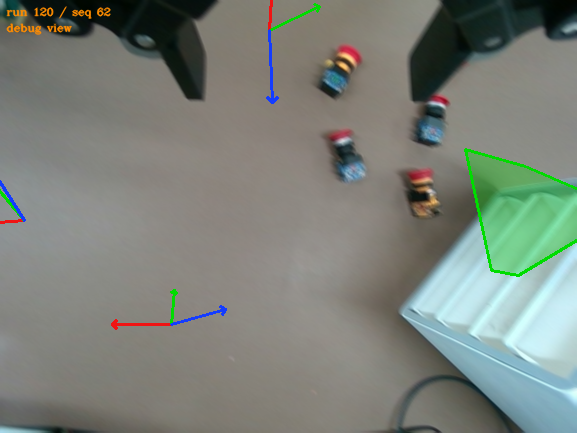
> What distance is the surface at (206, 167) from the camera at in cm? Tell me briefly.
From the viewpoint of this photo, the surface at (206, 167) is 53cm away.
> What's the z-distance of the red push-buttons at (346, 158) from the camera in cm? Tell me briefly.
Seen from the camera, the red push-buttons at (346, 158) lies at a depth of 54cm.
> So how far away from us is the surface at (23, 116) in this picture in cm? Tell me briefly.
In camera coordinates, the surface at (23, 116) has a depth of 49cm.
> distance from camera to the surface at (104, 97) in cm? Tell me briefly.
From the lens, the surface at (104, 97) is about 51cm away.
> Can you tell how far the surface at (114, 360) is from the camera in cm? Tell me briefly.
In this image, the depth of the surface at (114, 360) is roughly 49cm.
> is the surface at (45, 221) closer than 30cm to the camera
No
